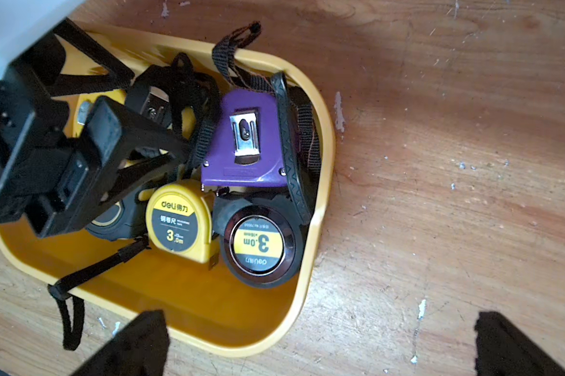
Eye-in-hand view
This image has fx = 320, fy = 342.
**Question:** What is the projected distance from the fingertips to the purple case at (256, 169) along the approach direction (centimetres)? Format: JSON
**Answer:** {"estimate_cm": 11}

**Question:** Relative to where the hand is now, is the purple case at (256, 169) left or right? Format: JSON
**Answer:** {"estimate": "left"}

